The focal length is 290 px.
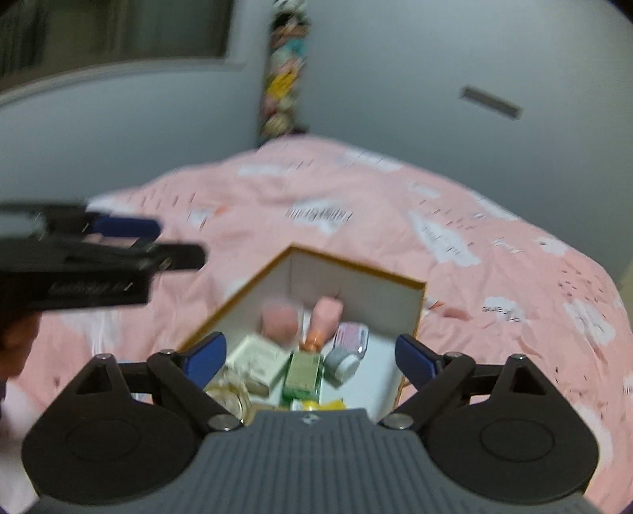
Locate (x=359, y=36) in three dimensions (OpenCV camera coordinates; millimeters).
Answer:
(327, -1610, 1611)

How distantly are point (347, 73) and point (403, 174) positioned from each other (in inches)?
47.65

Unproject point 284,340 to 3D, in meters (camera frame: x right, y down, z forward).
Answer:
(-0.039, 0.105, 0.406)

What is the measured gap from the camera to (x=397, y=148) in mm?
1948

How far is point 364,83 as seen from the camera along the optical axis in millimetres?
1794

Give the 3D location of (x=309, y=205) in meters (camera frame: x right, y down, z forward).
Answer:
(-0.006, -0.155, 0.752)

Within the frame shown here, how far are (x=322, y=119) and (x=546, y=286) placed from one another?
1919mm

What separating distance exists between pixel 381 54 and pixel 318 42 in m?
0.48

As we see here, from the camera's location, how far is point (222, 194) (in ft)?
2.47

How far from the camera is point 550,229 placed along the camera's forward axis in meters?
1.63

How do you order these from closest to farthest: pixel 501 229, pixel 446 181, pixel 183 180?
1. pixel 183 180
2. pixel 501 229
3. pixel 446 181

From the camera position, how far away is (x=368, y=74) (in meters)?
1.75

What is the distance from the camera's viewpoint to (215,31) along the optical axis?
1.41 metres

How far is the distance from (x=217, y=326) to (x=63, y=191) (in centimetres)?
130.0

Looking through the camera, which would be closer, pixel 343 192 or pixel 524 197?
pixel 343 192

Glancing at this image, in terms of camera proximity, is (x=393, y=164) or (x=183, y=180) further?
(x=393, y=164)

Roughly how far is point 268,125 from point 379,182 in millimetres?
1610

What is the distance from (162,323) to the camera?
16.34 inches

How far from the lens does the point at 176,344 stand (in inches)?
15.21

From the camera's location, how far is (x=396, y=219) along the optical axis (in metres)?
0.69

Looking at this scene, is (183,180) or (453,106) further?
(453,106)

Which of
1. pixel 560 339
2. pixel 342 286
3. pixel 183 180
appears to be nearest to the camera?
pixel 342 286

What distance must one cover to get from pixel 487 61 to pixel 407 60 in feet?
1.82
